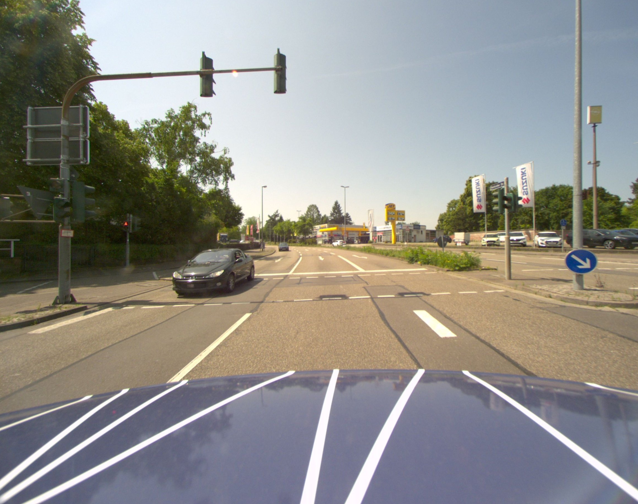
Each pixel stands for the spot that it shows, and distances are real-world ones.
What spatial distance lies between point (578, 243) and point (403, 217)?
94.9ft

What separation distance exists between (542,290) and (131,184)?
1296 inches

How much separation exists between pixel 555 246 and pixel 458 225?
4439cm

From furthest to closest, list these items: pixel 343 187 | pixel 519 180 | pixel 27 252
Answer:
pixel 343 187
pixel 519 180
pixel 27 252

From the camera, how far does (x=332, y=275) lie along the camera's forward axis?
11820mm

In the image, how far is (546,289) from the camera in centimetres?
700

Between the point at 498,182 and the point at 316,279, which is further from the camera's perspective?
the point at 498,182

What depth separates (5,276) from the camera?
43.6ft

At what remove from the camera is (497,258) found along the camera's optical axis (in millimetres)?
17073

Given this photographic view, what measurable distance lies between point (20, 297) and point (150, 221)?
10635mm

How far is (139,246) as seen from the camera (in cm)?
1904

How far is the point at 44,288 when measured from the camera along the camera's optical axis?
36.8 feet

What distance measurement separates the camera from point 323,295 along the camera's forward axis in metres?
7.75

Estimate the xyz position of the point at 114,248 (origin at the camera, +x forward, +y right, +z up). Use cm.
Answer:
(1738, -1310, 25)

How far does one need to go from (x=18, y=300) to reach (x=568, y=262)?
15915mm

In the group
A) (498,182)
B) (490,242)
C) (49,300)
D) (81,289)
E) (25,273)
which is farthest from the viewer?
(498,182)

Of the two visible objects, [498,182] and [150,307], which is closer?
[150,307]

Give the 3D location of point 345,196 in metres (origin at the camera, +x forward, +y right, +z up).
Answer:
(41.11, 4.60, 9.20)

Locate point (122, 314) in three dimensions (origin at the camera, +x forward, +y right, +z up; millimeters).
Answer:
(6689, -4816, -1542)

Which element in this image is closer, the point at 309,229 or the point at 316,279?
the point at 316,279

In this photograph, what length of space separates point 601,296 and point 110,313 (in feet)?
39.6

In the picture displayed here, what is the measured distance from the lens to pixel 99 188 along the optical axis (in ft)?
58.4

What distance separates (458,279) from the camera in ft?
31.2
